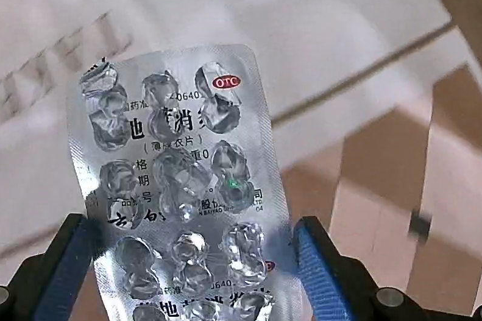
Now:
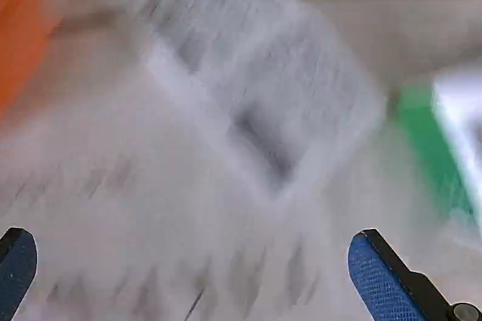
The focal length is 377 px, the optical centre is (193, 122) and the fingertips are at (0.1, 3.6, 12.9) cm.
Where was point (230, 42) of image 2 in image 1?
out of view
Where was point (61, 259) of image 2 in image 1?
out of view
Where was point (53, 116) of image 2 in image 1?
out of view
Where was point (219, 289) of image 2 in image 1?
[52, 69]
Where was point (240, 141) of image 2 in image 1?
out of view
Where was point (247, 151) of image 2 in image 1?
out of view
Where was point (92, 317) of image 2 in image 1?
out of view
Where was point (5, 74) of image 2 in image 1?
out of view
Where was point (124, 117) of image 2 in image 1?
out of view
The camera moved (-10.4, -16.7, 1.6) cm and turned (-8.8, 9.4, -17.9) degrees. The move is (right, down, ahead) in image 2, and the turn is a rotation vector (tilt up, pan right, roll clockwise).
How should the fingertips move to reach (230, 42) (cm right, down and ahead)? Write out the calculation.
In image 1: out of view, so can't triangulate
Depth by eye ≈ 16.5 cm
Right of the camera = (x − centre x) × depth ÷ focal length = (230 − 193) × 16.5 ÷ 377 = 1.6 cm
Down from the camera = (y − centre y) × depth ÷ focal length = (42 − 122) × 16.5 ÷ 377 = -3.5 cm
Offset = (right, down, depth) − fingertips = (1.6, -3.5, 16.5) − (0.1, 3.6, 12.9) = (1.5, -7.1, 3.6) cm
Is that point where the fingertips would close? no
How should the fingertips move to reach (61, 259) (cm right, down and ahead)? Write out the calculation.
In image 1: out of view, so can't triangulate
Depth by eye ≈ 16.0 cm
Right of the camera ≈ -6.1 cm
Down from the camera ≈ 6.4 cm
Offset = (right, down, depth) − fingertips = (-6.1, 6.4, 16.0) − (0.1, 3.6, 12.9) = (-6.2, 2.8, 3.1) cm
Is that point where the fingertips would close? no
